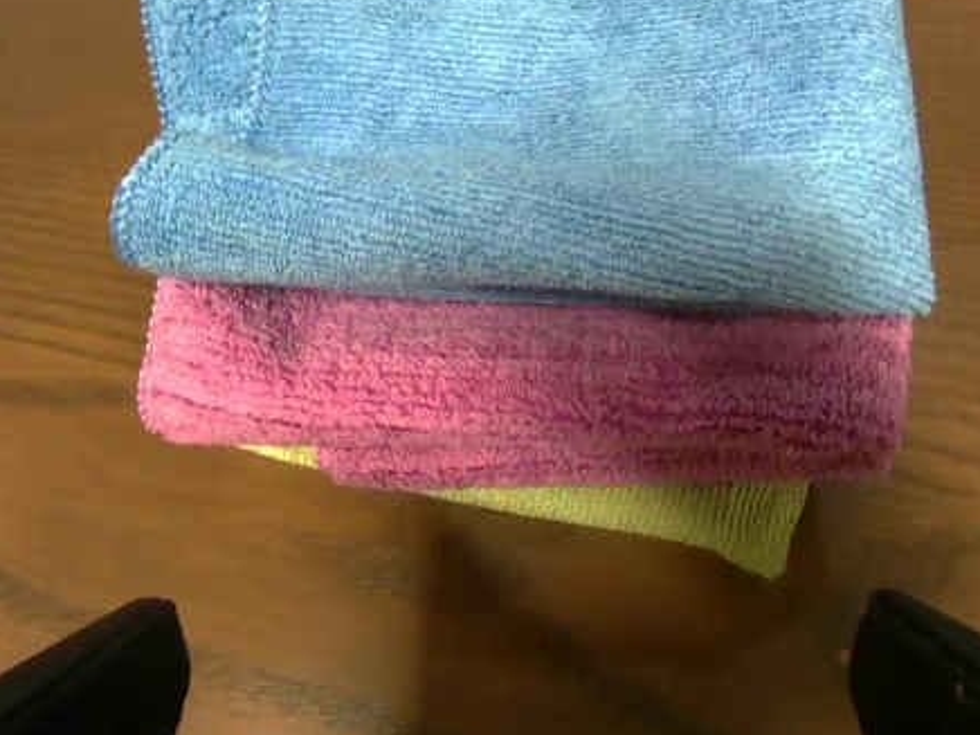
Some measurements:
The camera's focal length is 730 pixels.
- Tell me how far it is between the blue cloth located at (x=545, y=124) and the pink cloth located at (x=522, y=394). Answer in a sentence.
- The straight-line distance between the blue cloth located at (x=545, y=124) and the pink cloth located at (x=522, y=394) is 5.3 cm.
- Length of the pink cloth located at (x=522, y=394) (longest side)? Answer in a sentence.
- The maximum extent of the pink cloth located at (x=522, y=394) is roughly 15.2 cm.
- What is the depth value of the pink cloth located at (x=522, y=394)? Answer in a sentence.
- The range from the camera to the pink cloth located at (x=522, y=394) is 14.3 cm.
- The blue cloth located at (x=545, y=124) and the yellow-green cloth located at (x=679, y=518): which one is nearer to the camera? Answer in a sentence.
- Between the yellow-green cloth located at (x=679, y=518) and the blue cloth located at (x=545, y=124), the nearer to the camera turns out to be the blue cloth.
